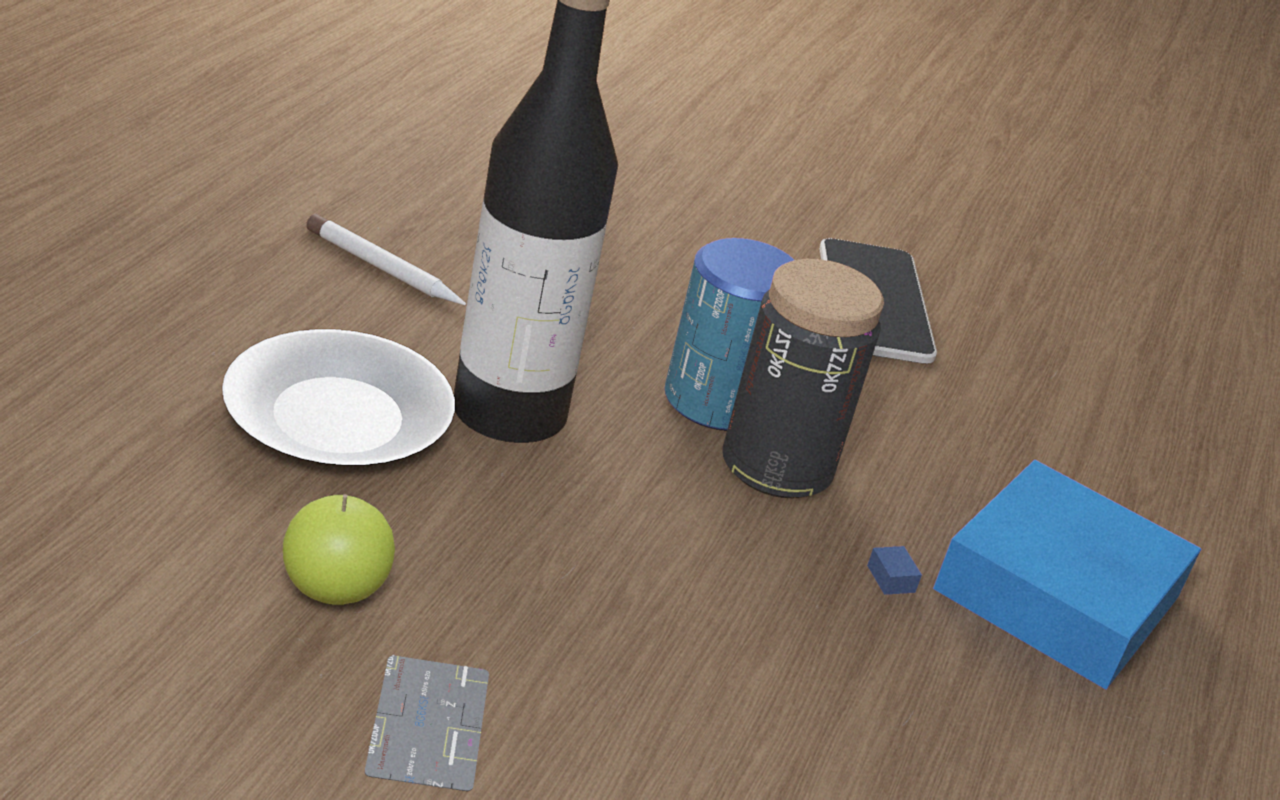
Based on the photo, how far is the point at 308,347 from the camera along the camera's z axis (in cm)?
111.0

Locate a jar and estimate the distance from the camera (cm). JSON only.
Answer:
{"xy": [802, 377], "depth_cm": 103.9}

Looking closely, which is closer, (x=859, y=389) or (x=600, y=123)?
(x=600, y=123)

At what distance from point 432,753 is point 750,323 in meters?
0.366

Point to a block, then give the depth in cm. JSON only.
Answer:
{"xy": [894, 570], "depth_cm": 103.5}

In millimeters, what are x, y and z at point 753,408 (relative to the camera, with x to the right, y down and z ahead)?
(71, 5, 1069)

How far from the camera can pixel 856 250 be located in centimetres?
137.3

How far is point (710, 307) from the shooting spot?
109.8 cm

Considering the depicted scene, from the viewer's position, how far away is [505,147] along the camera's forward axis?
39.26 inches

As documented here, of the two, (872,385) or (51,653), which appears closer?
(51,653)

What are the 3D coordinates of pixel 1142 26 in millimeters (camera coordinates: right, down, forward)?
(574, -427, 1965)

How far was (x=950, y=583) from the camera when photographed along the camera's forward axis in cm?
104.0

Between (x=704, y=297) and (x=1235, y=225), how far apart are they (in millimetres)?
693

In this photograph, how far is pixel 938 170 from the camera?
154.5 cm

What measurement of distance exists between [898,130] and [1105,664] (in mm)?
727

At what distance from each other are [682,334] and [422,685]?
0.330 m

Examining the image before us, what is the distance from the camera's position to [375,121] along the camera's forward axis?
141.8 centimetres

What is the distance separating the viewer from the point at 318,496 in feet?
3.325

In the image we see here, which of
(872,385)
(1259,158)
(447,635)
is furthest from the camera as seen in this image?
(1259,158)
